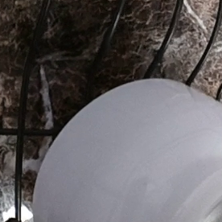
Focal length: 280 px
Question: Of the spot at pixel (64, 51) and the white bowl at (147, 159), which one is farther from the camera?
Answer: The spot at pixel (64, 51) is further away.

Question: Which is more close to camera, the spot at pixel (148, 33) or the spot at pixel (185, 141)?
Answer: The closer one is the spot at pixel (185, 141).

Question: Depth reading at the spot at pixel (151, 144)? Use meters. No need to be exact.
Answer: Around 0.08 meters.

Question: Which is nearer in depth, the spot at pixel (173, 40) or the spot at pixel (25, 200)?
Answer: The nearer one is the spot at pixel (25, 200).

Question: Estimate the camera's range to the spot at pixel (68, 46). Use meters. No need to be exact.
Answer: About 0.12 meters from the camera.

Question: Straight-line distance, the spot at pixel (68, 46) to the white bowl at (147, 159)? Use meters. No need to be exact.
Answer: Around 0.07 meters, point to point.

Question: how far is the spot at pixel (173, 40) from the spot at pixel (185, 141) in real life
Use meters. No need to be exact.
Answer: They're about 0.09 meters apart.

